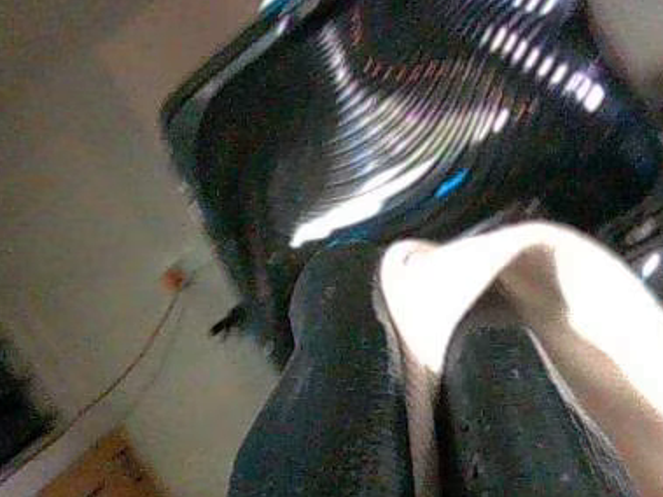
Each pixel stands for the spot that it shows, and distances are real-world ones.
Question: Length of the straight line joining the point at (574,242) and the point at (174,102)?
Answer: ~82.4 centimetres

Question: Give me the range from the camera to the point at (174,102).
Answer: ~86.6 centimetres

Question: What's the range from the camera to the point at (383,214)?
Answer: ~76.6 centimetres

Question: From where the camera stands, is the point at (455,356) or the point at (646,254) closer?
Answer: the point at (455,356)

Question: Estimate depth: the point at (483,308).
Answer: ~8.4 centimetres

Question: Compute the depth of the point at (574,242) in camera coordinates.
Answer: ~9.3 centimetres

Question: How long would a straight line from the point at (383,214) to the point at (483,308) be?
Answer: ~68.4 centimetres

